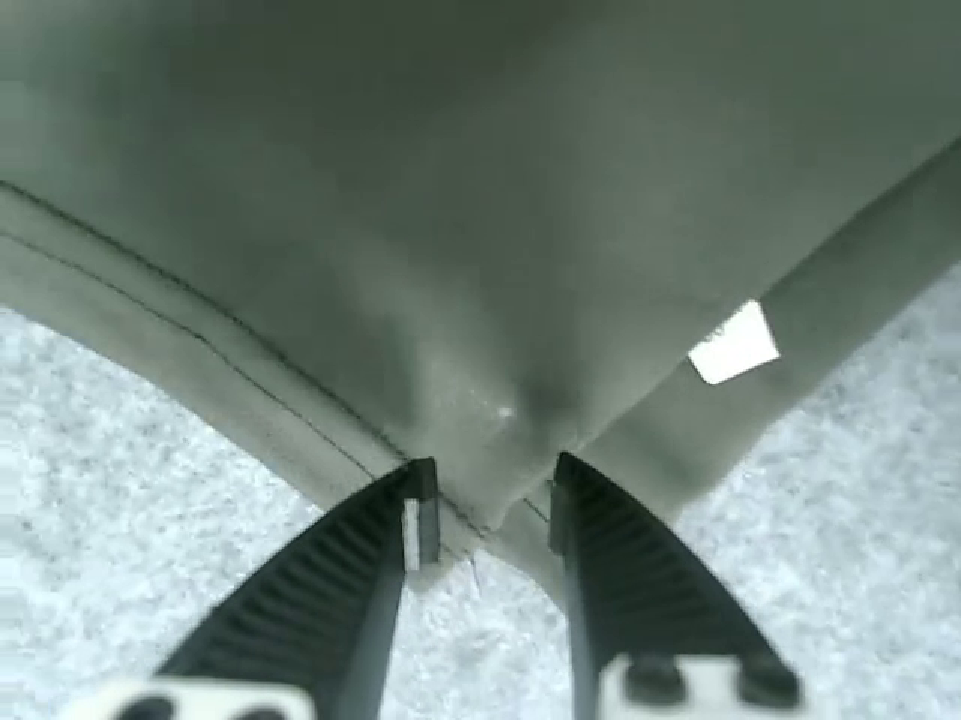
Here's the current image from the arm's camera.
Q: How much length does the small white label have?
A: 1.5 cm
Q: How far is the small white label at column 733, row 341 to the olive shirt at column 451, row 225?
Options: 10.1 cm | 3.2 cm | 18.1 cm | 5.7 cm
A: 5.7 cm
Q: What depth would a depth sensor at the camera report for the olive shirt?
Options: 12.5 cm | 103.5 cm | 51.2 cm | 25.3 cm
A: 12.5 cm
